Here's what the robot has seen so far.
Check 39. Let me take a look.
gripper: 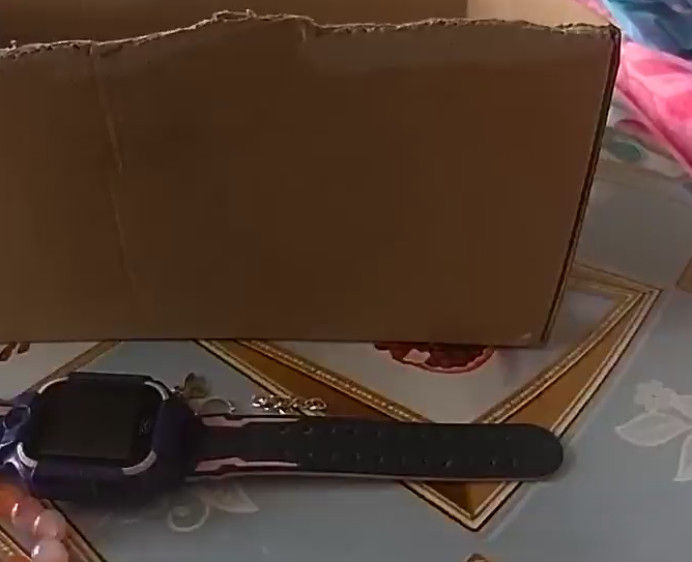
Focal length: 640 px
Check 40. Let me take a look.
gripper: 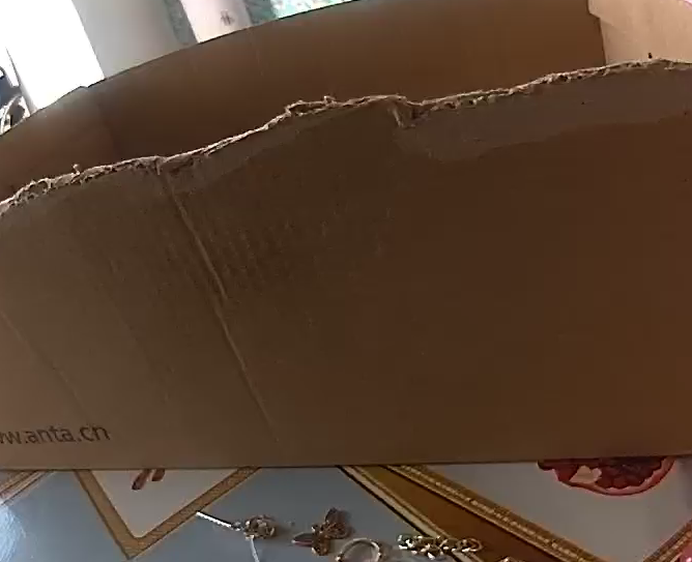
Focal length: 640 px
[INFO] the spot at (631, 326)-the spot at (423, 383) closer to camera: the spot at (631, 326)
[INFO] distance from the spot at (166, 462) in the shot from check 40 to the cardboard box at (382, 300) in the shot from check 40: 0.105m
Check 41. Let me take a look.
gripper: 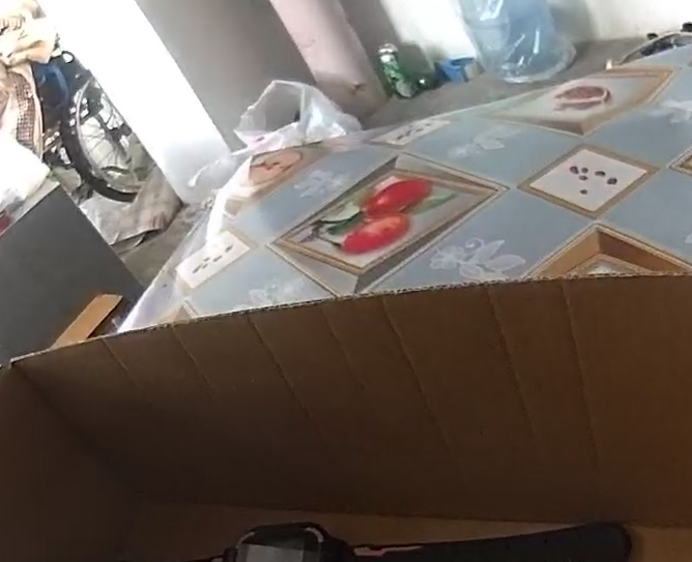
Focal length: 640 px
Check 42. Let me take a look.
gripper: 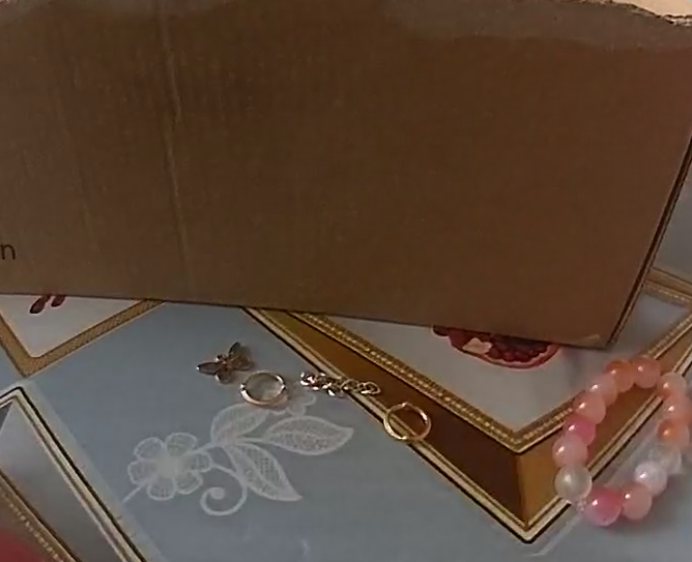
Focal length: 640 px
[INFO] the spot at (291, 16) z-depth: 0.141m
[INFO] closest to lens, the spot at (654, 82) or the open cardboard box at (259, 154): the spot at (654, 82)
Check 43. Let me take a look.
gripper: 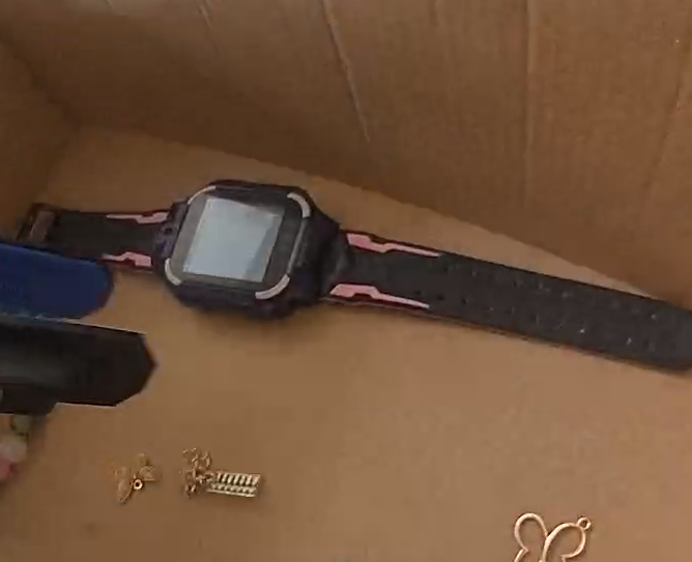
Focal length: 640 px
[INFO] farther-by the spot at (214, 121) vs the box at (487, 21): 0.087m
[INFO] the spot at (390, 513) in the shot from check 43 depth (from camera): 0.156m
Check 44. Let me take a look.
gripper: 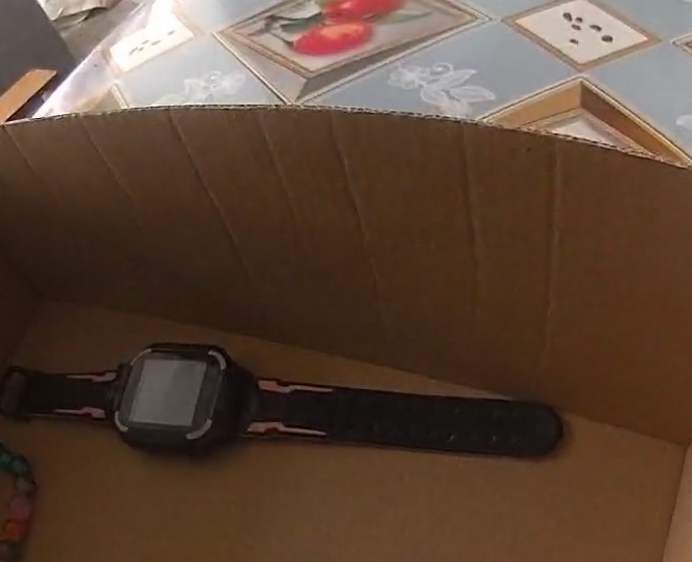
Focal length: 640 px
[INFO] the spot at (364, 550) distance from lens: 0.185m
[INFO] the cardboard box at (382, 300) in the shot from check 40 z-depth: 0.152m
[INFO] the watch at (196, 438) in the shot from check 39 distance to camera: 0.171m
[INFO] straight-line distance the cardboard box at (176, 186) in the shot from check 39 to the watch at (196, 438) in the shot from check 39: 0.072m
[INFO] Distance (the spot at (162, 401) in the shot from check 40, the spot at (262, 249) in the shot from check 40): 0.069m
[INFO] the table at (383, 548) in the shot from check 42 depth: 0.140m
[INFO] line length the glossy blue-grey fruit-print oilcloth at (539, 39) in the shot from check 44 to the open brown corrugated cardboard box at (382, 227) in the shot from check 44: 0.233m
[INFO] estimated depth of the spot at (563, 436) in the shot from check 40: 0.165m
